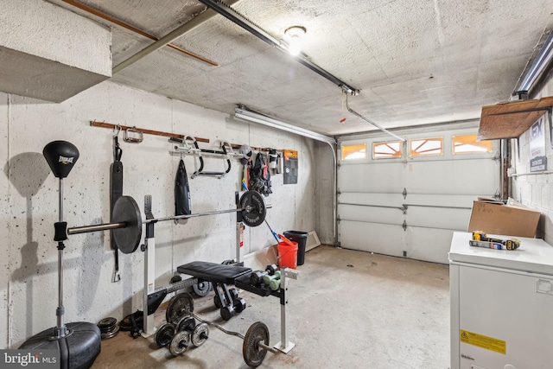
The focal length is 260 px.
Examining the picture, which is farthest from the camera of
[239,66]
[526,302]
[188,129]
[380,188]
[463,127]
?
[380,188]

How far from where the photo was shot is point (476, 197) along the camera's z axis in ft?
13.8

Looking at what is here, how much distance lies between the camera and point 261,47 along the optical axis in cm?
187

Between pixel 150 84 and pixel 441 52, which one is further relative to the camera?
pixel 150 84

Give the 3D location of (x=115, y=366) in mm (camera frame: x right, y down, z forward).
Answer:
(-1240, 1403, 1996)

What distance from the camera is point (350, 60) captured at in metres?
2.07

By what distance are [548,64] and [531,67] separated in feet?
0.31

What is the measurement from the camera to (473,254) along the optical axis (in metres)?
1.56

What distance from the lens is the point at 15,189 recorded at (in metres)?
2.01

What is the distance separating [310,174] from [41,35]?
487 centimetres

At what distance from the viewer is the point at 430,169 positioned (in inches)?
181

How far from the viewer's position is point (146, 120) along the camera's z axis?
2836mm

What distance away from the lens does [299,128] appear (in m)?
4.52

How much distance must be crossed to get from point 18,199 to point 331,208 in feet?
16.2

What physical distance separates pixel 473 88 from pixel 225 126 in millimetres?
2967

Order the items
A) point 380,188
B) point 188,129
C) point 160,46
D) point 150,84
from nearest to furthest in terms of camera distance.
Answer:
point 160,46, point 150,84, point 188,129, point 380,188

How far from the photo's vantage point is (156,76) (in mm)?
2414

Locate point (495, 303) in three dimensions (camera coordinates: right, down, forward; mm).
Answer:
(1248, 679, 1479)

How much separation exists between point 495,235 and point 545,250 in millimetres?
518

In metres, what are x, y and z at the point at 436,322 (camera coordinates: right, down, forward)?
(1.62, 1.40, 2.62)

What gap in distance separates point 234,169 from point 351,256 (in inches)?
112

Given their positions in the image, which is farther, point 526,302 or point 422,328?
point 422,328

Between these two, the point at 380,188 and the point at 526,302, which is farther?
the point at 380,188
